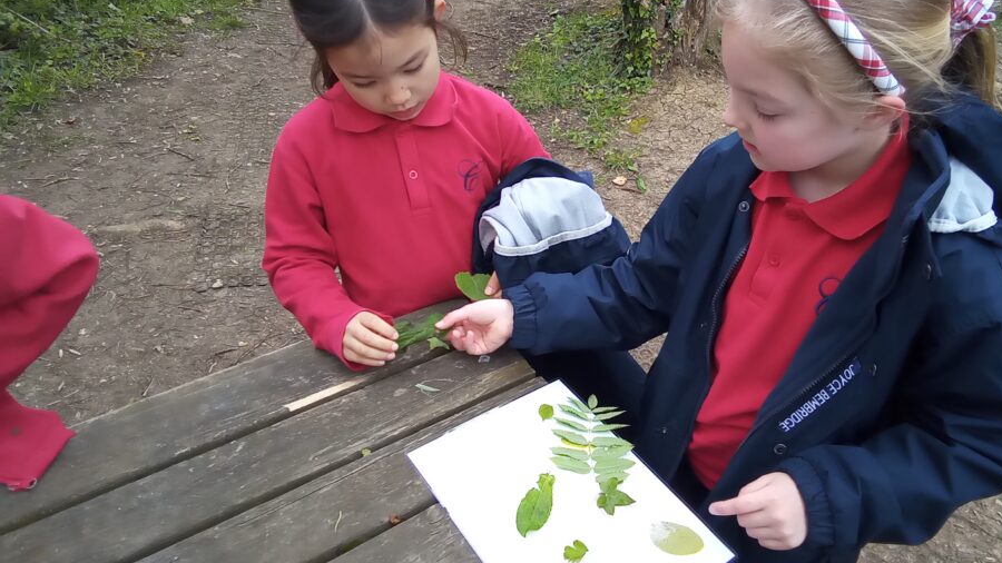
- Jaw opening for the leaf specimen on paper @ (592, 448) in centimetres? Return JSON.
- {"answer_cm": 6.9}
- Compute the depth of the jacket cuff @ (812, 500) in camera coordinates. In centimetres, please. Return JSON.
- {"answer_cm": 70.5}
